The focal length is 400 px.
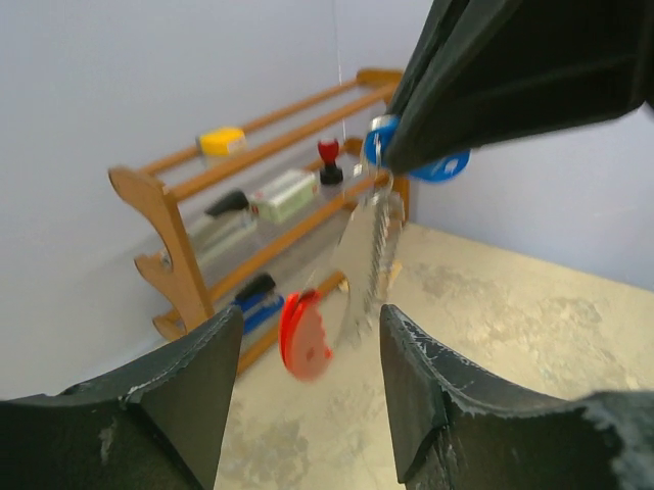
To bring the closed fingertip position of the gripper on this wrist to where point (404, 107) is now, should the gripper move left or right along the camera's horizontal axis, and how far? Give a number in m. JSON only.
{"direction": "right", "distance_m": 0.033}

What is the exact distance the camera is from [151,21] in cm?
51.4

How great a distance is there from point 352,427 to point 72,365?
0.402 meters

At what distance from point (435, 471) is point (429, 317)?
1.855ft

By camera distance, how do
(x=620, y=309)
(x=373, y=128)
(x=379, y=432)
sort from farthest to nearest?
(x=620, y=309), (x=379, y=432), (x=373, y=128)

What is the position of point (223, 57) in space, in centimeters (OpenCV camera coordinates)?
(-16.9, -29.6, 61.1)

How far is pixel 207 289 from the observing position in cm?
47.3

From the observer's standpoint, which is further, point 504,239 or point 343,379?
point 504,239

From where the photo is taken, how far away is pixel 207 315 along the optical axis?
466 millimetres

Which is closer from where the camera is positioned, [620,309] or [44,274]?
[44,274]

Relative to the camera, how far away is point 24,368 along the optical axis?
1.667 ft

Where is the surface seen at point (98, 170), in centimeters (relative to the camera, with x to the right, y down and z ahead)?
(-30.7, -10.2, 51.7)

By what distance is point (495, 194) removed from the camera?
2.444ft

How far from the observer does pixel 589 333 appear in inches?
22.30

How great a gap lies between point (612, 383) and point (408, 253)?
373mm

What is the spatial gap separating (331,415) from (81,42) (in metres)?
0.542

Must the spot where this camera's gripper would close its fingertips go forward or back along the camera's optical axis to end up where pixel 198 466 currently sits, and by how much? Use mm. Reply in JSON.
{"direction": "back", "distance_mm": 51}

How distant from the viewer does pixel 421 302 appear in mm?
649

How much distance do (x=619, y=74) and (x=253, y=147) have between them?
402 mm

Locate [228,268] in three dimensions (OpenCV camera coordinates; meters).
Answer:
(-0.141, 0.028, 0.539)

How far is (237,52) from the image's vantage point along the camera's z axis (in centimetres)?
62.9

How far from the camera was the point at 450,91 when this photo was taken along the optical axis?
0.121 metres

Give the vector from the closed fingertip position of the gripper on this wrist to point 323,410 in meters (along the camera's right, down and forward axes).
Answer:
(-0.003, 0.183, 0.359)

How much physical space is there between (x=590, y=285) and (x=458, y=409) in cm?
71.2

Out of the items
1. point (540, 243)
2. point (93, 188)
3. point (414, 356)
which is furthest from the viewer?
point (540, 243)

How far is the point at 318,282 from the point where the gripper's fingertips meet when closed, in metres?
0.554

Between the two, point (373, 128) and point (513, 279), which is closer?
point (373, 128)
